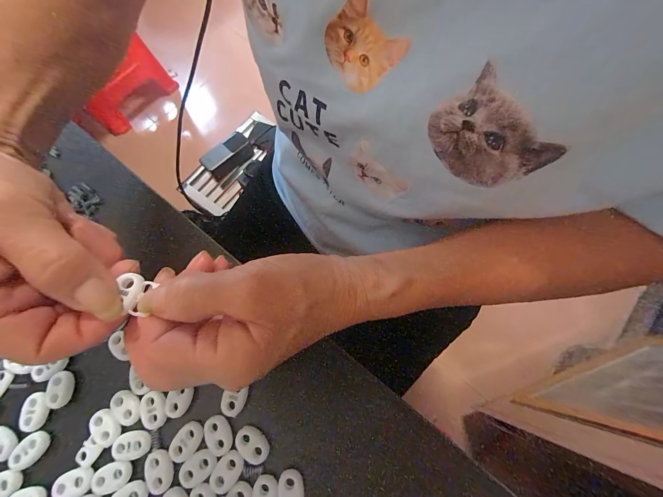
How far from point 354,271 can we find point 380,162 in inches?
3.29

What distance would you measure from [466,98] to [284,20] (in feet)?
0.378

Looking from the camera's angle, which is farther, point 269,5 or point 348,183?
point 348,183

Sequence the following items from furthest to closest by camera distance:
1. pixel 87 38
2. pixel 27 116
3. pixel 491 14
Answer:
pixel 87 38, pixel 27 116, pixel 491 14

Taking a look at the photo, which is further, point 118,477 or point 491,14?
point 118,477

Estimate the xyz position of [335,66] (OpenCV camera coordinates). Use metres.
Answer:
(0.003, -0.108, 0.171)

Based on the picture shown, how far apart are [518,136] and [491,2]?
5.6 centimetres

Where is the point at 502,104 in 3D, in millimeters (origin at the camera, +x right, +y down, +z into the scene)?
(77, -65, 129)

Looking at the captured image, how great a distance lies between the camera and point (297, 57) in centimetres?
18.0

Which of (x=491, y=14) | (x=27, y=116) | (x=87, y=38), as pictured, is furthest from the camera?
(x=87, y=38)

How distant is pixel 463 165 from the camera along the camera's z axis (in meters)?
0.158

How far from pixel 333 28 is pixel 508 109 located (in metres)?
0.101

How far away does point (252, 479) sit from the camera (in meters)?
0.171

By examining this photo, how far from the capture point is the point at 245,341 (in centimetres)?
13.4

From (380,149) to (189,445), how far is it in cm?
22.1

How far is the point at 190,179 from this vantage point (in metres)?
0.749

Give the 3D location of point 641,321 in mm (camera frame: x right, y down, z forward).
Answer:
(901, 211, 833)

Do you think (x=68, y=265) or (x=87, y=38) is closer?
(x=68, y=265)

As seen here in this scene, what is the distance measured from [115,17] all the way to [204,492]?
0.337 metres

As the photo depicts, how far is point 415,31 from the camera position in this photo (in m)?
0.140

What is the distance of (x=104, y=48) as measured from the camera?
215 mm

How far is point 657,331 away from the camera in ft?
2.506

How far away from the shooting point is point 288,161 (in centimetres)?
31.4
